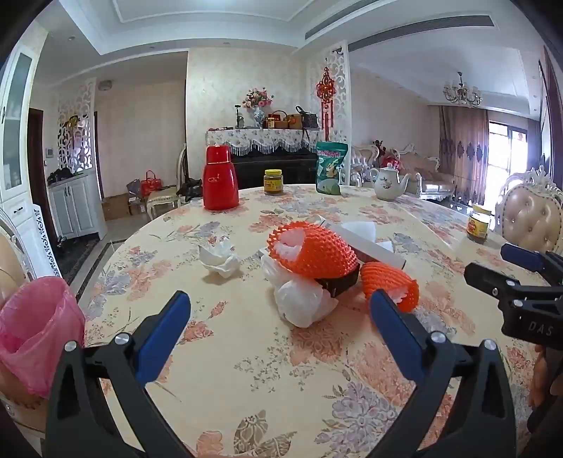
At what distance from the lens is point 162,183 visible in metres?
3.566

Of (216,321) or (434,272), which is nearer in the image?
(216,321)

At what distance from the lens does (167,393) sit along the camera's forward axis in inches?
6.25

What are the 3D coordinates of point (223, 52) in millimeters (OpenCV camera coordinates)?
(-790, -2468, 2140)

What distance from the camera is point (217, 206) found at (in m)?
0.756

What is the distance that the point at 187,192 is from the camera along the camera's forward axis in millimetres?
2390

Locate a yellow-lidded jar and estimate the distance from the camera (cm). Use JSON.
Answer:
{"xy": [273, 181], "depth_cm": 94.1}

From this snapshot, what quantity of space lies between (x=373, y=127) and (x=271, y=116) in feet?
6.979

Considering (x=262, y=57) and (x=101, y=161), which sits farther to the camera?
(x=101, y=161)

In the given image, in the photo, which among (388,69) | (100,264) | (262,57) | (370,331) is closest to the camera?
(370,331)

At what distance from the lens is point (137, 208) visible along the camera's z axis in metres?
3.310

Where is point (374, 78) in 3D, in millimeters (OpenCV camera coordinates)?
(1824, -2996, 3144)

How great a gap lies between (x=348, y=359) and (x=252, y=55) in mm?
3429

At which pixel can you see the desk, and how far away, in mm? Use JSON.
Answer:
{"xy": [225, 356], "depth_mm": 220}

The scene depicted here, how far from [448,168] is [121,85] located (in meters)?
7.165

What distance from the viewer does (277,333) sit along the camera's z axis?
0.258 meters

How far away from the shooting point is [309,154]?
2.823 metres

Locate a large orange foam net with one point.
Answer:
(312, 252)

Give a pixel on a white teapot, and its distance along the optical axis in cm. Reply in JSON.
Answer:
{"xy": [388, 183], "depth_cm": 85.6}

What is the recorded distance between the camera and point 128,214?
326.2 cm

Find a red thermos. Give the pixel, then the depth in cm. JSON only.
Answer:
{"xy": [220, 178], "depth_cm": 73.4}

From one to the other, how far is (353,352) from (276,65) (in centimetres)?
345.8

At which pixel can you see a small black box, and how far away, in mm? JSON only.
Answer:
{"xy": [339, 283], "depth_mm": 315}
